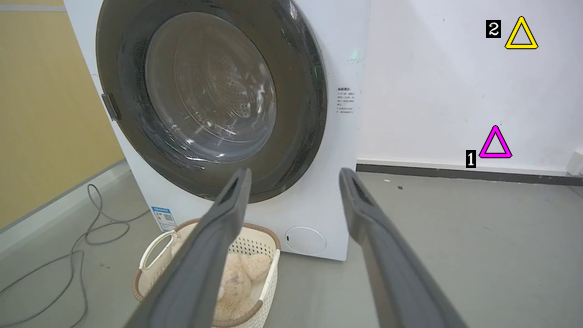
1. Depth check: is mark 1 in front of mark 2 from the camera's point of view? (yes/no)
no
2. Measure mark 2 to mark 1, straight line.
about 39.5 centimeters
